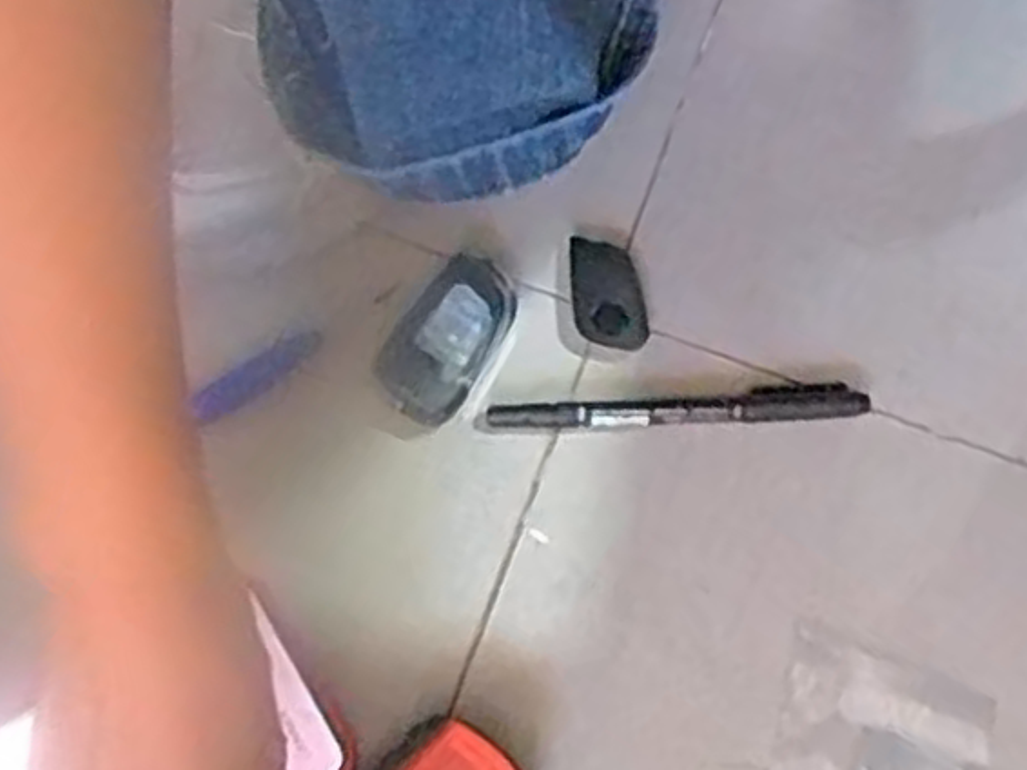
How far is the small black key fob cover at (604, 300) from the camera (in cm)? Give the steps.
Edges: (602, 240), (613, 349)
Real span parallel to the image plane: about 4.2 cm
Span in pixels = sqrt((613 - 602)^2 + (349 - 240)^2) = 110 px
Focal length: about 1160 px
Depth = focal length * real span / span in pixels = 1160 * 4.2 / 110 = 44.3 cm
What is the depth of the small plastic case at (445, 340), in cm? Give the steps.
Edges: (501, 270), (399, 414)
Real span parallel to the image plane: about 6.6 cm
Span in pixels = sqrt((501 - 399)^2 + (414 - 270)^2) = 176 px
Depth = focal length * real span / span in pixels = 1160 * 6.6 / 176 = 43.5 cm
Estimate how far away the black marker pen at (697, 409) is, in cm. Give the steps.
Edges: (479, 416), (871, 397)
Real span parallel to the image plane: about 14.3 cm
Span in pixels = sqrt((871 - 479)^2 + (416 - 397)^2) = 392 px
Depth = focal length * real span / span in pixels = 1160 * 14.3 / 392 = 42.3 cm
